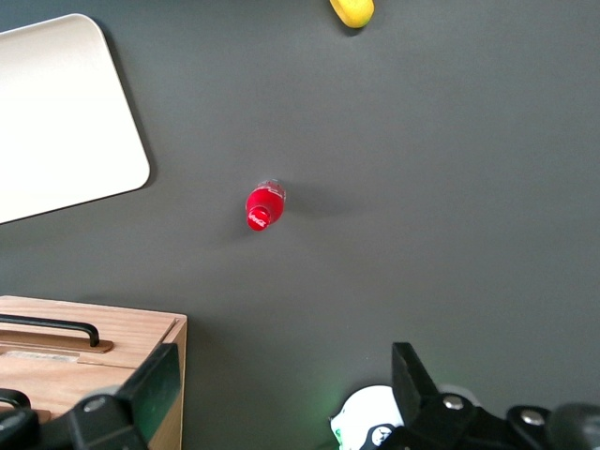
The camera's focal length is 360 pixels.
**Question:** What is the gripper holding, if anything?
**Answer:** Nothing

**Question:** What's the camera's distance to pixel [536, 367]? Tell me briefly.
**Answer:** The z-distance from the camera to pixel [536, 367] is 27.8 inches.

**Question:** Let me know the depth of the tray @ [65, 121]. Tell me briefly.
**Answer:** The tray @ [65, 121] has a depth from the camera of 22.2 inches.

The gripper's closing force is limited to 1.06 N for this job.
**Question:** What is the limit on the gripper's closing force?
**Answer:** The closing force is limited to 1.06 N.

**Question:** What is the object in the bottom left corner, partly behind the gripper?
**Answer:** A wooden box with black handles

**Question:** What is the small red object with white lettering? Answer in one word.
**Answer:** Bottle

